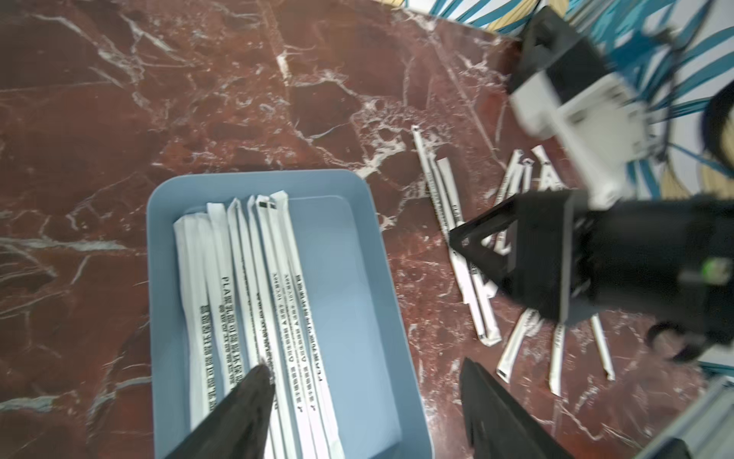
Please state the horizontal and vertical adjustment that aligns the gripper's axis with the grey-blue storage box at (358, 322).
8 millimetres left, then 107 millimetres down
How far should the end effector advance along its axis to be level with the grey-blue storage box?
128 millimetres
